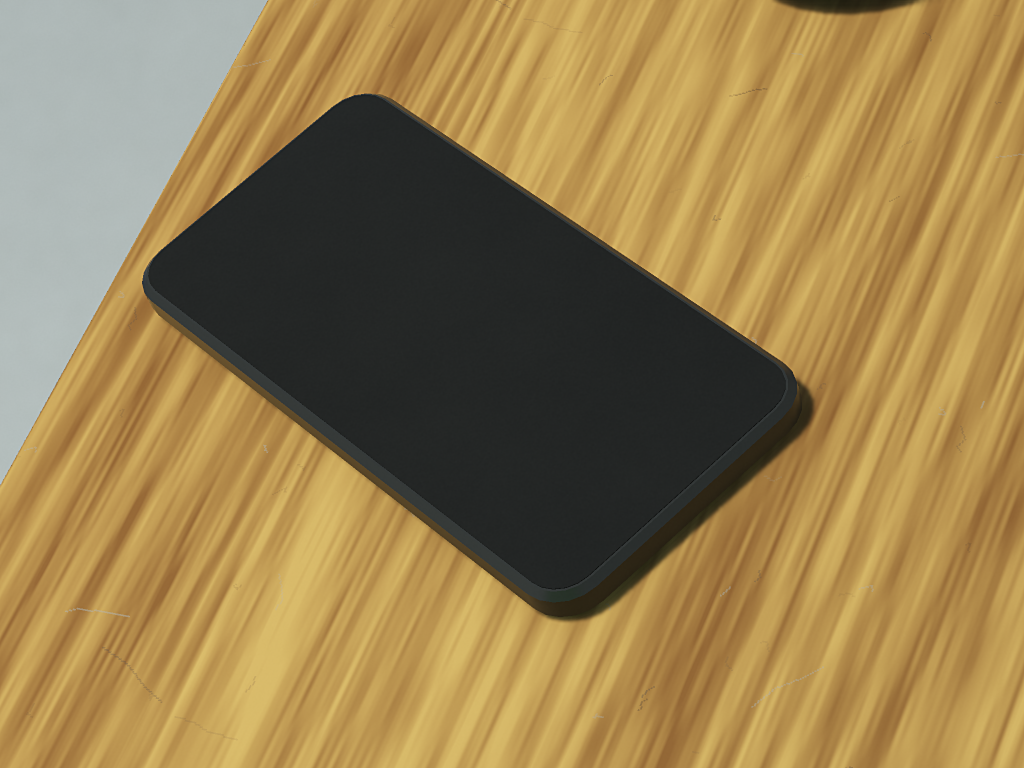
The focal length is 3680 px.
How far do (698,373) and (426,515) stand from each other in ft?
0.20

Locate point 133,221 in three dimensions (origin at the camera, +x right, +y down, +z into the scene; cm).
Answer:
(-17.8, -7.7, 173.3)

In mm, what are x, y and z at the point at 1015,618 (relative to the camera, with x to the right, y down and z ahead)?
(95, 44, 694)

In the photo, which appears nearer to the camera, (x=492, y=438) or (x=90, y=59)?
(x=492, y=438)

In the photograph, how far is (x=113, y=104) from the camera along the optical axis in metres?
1.79

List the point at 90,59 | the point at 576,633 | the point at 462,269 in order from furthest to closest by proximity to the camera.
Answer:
the point at 90,59
the point at 462,269
the point at 576,633

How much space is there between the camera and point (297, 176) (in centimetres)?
80.9

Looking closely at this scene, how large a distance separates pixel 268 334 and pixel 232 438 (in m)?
0.02

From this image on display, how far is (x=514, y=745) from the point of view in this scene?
70.7 centimetres

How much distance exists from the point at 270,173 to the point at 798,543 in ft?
0.54

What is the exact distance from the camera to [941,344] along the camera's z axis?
0.74 m

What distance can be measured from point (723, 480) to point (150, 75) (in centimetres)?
110.1

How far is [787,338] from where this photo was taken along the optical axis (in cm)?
75.2

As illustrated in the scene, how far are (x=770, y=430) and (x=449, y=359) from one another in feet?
0.24

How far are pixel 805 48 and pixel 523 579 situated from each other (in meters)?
0.15

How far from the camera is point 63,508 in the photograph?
777 mm

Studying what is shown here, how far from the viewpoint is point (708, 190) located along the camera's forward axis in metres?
0.78

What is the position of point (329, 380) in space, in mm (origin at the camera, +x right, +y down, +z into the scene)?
(-38, -1, 768)

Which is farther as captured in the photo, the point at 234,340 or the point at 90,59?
the point at 90,59

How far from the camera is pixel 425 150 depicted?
2.635ft

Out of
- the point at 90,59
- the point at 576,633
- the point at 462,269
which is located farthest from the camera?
the point at 90,59

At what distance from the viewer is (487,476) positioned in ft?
2.43
